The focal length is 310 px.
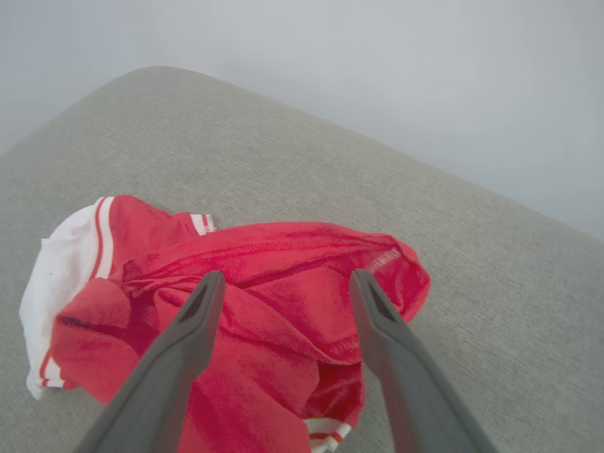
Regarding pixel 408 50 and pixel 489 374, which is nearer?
pixel 489 374

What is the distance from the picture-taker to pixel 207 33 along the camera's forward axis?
57.9cm

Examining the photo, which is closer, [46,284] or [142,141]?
[46,284]

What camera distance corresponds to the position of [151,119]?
386mm

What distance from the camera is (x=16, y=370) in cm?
22.6

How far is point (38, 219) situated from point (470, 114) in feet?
1.686

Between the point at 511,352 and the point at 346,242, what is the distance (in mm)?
144

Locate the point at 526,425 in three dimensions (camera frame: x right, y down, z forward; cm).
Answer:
(14.0, 12.3, 19.7)

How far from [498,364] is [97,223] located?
31.8cm

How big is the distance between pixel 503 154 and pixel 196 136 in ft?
1.275

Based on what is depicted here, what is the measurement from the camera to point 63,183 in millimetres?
326

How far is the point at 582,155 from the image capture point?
1.199 feet

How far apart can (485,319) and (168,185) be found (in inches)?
11.91

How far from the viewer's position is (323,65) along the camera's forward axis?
1.561 ft

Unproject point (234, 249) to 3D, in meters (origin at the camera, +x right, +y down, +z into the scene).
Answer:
(-0.041, 0.014, 0.188)

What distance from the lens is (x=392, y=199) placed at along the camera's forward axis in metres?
0.302

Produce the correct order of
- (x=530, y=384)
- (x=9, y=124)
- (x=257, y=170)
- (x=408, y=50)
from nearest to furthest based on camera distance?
(x=530, y=384)
(x=257, y=170)
(x=408, y=50)
(x=9, y=124)

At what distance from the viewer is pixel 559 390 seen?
209 mm

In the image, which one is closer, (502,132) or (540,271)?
(540,271)

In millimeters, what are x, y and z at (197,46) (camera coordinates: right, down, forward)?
(-217, -374, 629)

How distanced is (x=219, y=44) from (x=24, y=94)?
20.37 inches

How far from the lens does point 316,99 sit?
20.92 inches

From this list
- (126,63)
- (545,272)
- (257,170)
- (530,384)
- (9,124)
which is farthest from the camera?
(126,63)
